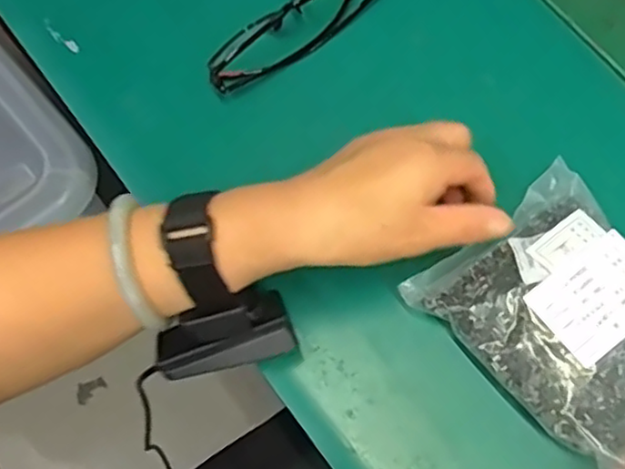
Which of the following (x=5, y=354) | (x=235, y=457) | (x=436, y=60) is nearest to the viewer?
(x=5, y=354)

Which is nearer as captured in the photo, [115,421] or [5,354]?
[5,354]

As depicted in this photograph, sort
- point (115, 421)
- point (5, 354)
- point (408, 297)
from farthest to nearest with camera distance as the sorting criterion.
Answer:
point (115, 421) > point (408, 297) > point (5, 354)

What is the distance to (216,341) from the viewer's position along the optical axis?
13.44 inches

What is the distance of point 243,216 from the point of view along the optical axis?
1.087 ft

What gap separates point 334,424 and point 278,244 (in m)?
0.114

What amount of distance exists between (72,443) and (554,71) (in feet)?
3.178

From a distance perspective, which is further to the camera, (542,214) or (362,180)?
(542,214)

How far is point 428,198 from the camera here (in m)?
0.340

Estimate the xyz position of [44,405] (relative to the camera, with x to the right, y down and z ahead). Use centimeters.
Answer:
(-43.5, 28.3, 113.4)

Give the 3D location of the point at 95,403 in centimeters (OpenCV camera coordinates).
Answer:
(-36.0, 28.8, 115.5)

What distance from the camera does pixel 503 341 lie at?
35.0cm

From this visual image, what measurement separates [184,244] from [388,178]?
104 millimetres

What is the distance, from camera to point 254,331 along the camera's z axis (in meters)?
0.344

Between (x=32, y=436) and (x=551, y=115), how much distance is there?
3.152 feet

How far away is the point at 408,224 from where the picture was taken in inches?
13.19

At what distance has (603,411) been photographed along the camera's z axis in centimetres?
33.7

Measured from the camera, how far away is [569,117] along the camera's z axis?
2.093 feet

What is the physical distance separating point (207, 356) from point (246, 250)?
6.2cm

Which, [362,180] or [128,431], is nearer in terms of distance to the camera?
[362,180]

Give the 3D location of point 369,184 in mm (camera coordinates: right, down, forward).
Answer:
(29, -24, 331)

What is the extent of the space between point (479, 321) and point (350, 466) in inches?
4.22

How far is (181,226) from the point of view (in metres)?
0.326
